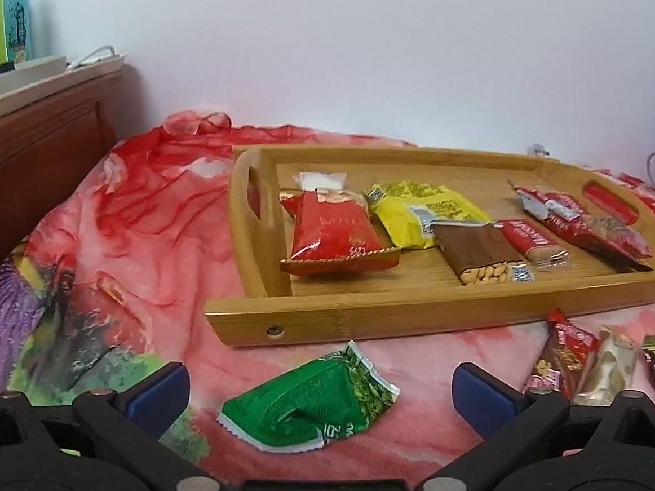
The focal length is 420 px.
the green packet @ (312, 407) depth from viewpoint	15.5 cm
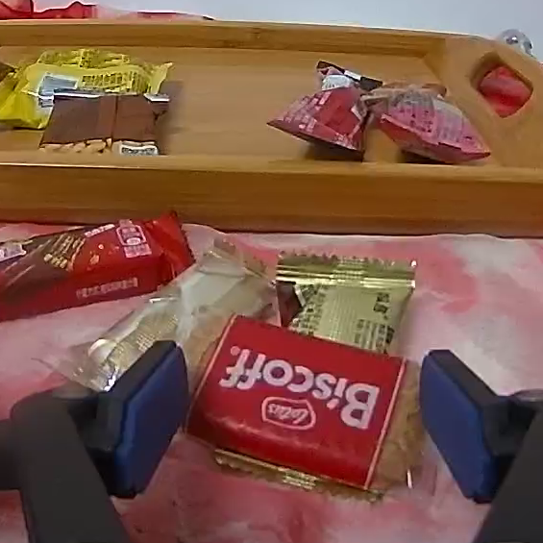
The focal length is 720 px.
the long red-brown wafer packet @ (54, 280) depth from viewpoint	20.7 cm
